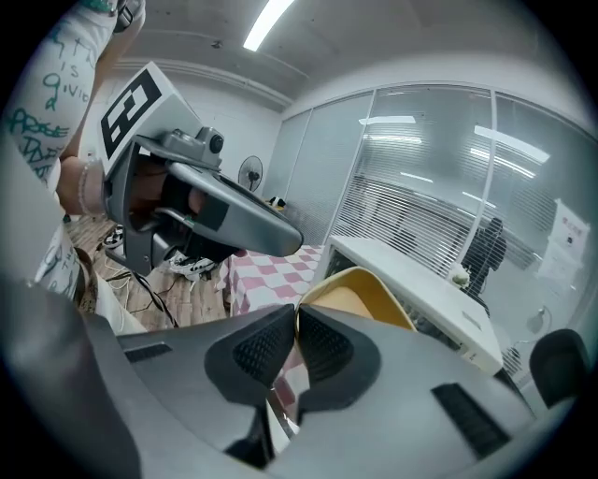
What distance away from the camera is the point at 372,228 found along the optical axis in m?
1.097

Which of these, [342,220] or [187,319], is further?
[342,220]

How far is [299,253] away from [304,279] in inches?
9.47

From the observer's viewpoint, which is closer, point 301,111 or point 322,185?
point 322,185

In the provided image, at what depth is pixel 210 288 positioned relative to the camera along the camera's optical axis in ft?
3.972

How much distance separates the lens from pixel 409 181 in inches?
33.20

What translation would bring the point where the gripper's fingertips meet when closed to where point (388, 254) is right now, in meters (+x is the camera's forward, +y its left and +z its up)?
(0.241, -0.251, 0.006)

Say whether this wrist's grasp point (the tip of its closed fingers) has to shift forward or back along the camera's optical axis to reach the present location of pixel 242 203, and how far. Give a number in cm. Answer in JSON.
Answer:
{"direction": "back", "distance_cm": 2.7}

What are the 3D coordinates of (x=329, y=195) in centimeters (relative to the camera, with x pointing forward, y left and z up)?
(147.6, -32.7, 44.1)

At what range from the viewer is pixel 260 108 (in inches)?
90.34

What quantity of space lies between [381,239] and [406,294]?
96.1 centimetres

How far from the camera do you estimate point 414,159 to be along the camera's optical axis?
0.795m

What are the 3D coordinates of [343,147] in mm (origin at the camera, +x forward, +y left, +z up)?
(1322, -471, 952)

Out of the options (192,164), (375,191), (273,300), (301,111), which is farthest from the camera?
(301,111)

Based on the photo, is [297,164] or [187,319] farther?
[297,164]

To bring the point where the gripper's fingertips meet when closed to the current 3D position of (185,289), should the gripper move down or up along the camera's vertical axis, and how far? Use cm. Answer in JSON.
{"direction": "down", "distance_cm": 44.7}

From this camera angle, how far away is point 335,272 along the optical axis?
38.7 cm

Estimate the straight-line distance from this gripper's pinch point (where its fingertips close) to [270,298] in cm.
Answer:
36.9

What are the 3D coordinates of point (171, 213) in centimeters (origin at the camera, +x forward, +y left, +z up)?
(7.4, 8.4, 1.5)

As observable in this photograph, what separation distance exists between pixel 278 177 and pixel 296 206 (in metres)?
0.881

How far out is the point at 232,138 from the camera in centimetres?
233.5

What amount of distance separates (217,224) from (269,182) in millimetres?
2966

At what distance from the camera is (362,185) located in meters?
1.176

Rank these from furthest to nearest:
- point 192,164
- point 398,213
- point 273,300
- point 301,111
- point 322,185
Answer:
point 301,111 → point 322,185 → point 398,213 → point 273,300 → point 192,164

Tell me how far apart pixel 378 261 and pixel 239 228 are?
28.3 centimetres

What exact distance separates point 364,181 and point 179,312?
76.09 inches

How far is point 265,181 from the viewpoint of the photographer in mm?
2944
